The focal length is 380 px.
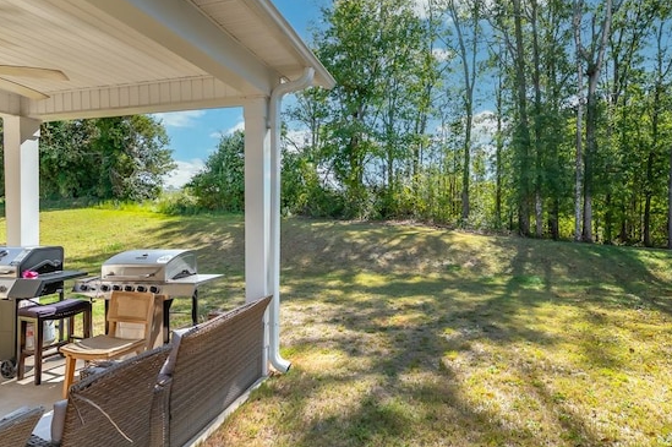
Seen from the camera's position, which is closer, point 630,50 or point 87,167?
point 630,50

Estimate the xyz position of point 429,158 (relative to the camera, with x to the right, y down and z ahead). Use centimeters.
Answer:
(280, -196, 1143)

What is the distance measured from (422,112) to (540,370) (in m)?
9.02

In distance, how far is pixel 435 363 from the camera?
3421 millimetres

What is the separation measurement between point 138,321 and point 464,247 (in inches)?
263

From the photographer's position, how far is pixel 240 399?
8.81ft

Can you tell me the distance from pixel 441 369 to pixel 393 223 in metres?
6.91

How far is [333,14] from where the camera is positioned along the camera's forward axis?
10227mm

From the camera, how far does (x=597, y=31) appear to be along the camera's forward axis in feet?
30.4

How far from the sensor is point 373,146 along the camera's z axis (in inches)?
401

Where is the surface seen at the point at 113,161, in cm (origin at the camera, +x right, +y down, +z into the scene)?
(-738, -209, 1286)

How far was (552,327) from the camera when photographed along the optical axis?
431cm

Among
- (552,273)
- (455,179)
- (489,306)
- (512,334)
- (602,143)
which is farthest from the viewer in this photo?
(455,179)

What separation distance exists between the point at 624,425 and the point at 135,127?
14.6 m

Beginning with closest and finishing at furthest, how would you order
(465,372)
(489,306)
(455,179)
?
(465,372) < (489,306) < (455,179)

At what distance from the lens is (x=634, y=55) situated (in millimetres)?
9798

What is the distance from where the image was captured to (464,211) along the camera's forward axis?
1075 centimetres

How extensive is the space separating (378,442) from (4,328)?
282 centimetres

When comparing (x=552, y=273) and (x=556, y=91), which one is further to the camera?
(x=556, y=91)

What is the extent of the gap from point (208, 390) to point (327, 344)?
5.77ft

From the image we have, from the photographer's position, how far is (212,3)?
1.87 metres

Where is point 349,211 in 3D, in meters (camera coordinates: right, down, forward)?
(0.38, -0.34, 10.46)
